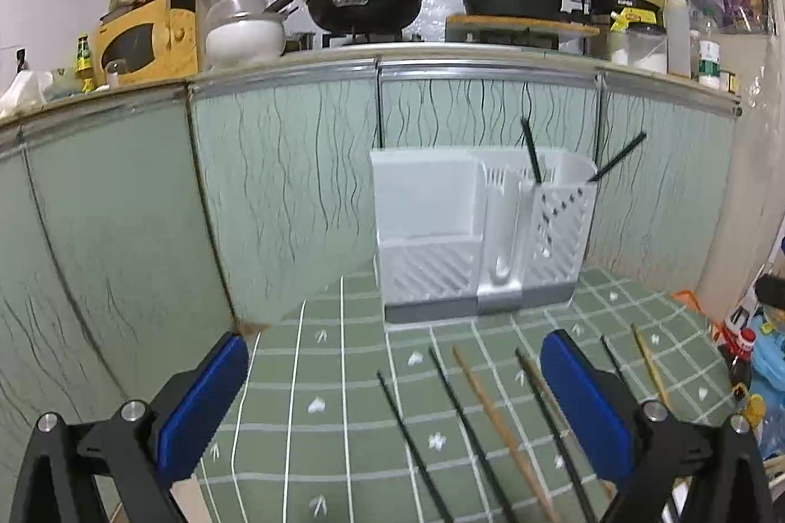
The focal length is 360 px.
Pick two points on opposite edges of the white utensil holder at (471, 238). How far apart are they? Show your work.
Actual size ~ 18.8 cm
Edges: (482, 148), (492, 312)
Size in pixels = sqrt((492 - 482)**2 + (312 - 148)**2) = 164 px
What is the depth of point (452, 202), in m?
0.35
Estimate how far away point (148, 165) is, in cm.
60.2
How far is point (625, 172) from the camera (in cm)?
63.8
